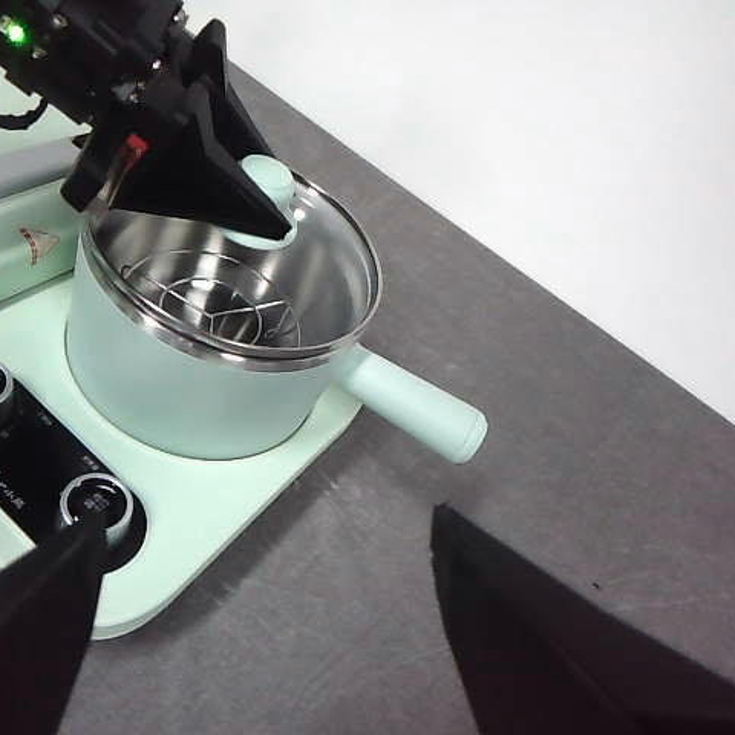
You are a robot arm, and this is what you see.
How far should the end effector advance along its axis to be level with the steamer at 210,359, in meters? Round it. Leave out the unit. 0.18
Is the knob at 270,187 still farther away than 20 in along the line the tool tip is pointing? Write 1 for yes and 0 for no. 0
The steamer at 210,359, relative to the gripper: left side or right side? left
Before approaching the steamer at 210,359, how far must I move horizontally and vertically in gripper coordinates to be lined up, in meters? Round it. left: 0.03 and down: 0.04
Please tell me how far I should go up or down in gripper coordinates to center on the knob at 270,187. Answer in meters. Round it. up: 0.03
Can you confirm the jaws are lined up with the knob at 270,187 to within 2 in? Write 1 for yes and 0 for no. 1
